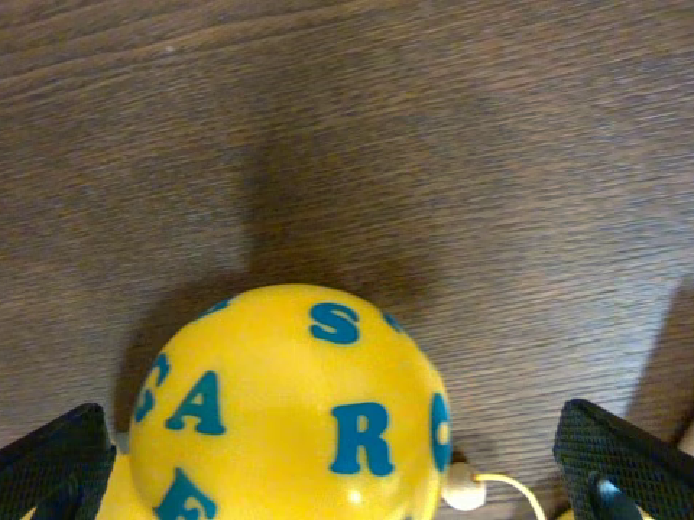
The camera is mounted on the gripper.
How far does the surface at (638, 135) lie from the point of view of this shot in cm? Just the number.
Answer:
11.2
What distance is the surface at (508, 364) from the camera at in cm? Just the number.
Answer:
12.9
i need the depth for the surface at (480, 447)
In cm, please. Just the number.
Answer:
13.6
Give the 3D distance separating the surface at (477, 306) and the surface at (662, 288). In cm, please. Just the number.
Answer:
4.6
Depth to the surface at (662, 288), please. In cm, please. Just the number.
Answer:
12.0
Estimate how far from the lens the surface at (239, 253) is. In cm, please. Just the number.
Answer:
13.1
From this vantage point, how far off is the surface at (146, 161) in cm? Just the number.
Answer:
12.8
